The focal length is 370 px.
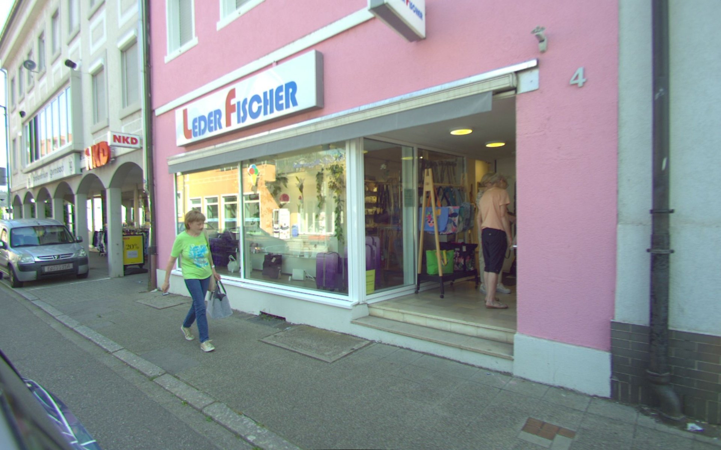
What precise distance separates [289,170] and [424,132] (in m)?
3.02

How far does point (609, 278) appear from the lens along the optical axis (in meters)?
2.93

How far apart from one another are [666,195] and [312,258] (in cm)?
488

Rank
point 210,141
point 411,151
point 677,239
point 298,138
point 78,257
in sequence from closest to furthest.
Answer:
point 677,239 → point 298,138 → point 411,151 → point 210,141 → point 78,257

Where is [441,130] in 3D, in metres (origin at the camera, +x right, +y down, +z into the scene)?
(1.13, -1.19, 4.90)

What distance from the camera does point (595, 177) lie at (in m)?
2.95

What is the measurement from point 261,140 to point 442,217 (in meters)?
2.88

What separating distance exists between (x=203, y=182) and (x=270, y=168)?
1.86m

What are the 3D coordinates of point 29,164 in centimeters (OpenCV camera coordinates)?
(-1425, -253, 1641)

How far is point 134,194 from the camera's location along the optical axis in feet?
56.3

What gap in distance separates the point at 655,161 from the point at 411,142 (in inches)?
120

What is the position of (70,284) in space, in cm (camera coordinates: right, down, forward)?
(-748, 156, 984)

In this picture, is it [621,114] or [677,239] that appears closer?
[677,239]

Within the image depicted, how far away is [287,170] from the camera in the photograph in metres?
7.16

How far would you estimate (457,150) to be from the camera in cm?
623

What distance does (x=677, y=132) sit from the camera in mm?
2581

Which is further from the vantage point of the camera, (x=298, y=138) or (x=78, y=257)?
(x=78, y=257)

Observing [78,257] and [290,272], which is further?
[78,257]

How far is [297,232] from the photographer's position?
6.77 metres

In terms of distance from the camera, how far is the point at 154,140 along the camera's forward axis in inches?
330

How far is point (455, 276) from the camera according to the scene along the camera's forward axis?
5.51 meters

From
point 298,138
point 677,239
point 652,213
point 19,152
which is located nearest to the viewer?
point 677,239

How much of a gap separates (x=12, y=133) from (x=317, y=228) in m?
23.6
